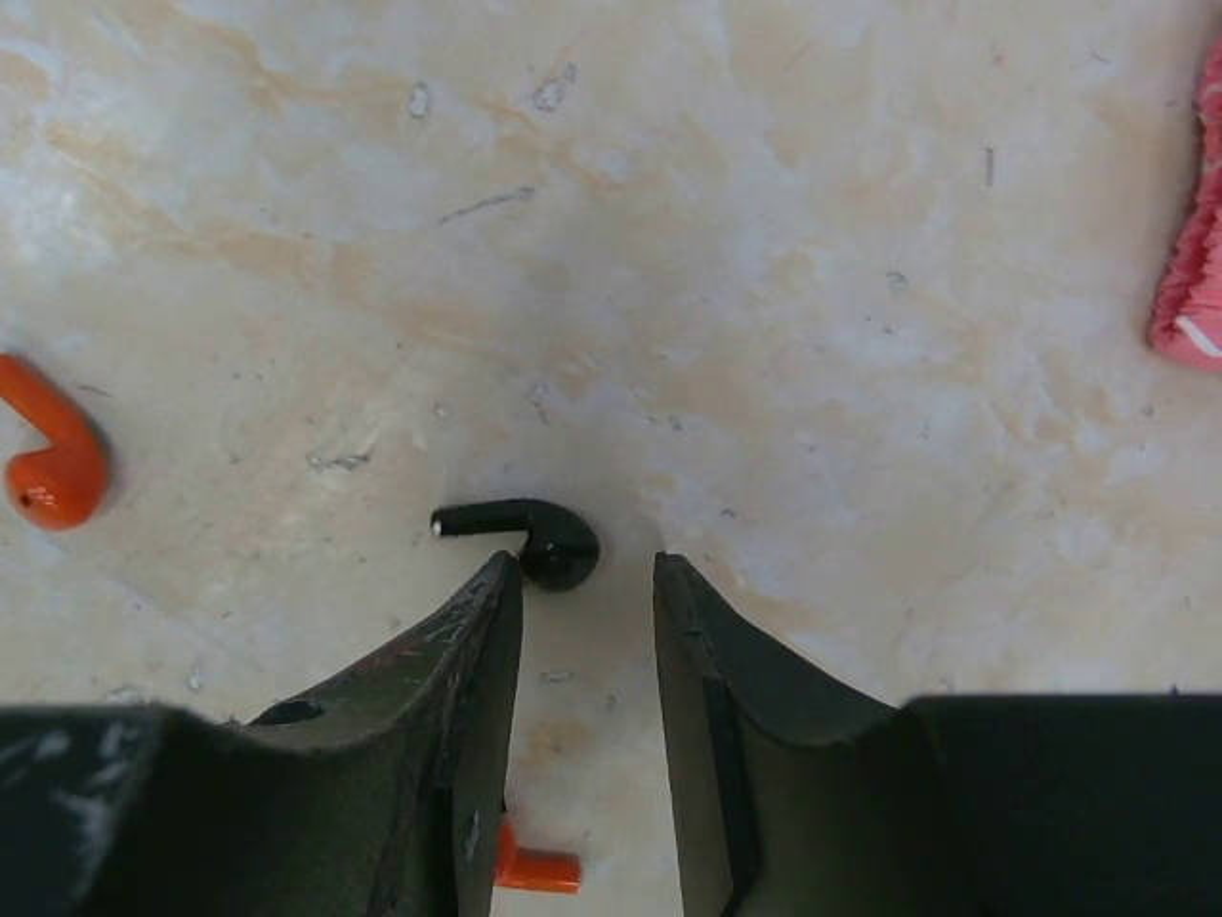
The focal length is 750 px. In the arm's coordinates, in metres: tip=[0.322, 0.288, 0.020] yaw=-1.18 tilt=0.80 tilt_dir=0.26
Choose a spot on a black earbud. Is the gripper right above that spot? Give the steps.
Black earbud: pixel (560, 543)
Going straight down, the gripper lands at: (591, 564)
Offset right in the image ≈ -0.007 m
Offset up in the image ≈ 0.004 m
Image right, in the arm's axes = (cos(yaw), sin(yaw)) = (cos(-1.18), sin(-1.18)) = (0.381, -0.925)
Image up, in the arm's axes = (-sin(yaw), cos(yaw)) = (0.925, 0.381)
Move = offset right · image right + offset up · image up = -0.007 · (0.381, -0.925) + 0.004 · (0.925, 0.381) = (0.001, 0.008) m
Target = tip + move = (0.322, 0.288) + (0.001, 0.008) = (0.323, 0.296) m
Length of the move = √(0.001² + 0.008²) = 0.008 m
Lined up (within 0.02 m)? 0.008 < 0.02, so yes
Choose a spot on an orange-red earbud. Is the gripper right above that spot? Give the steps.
Orange-red earbud: pixel (48, 465)
Going straight down, the gripper lands at: (591, 564)
Offset right in the image ≈ -0.097 m
Offset up in the image ≈ 0.020 m
Image right, in the arm's axes = (cos(yaw), sin(yaw)) = (cos(-1.18), sin(-1.18)) = (0.381, -0.925)
Image up, in the arm's axes = (-sin(yaw), cos(yaw)) = (0.925, 0.381)
Move = offset right · image right + offset up · image up = -0.097 · (0.381, -0.925) + 0.020 · (0.925, 0.381) = (-0.018, 0.097) m
Target = tip + move = (0.322, 0.288) + (-0.018, 0.097) = (0.304, 0.385) m
Length of the move = √((-0.018)² + 0.097²) = 0.099 m
Lined up (within 0.02 m)? 0.099 ≥ 0.02, so no
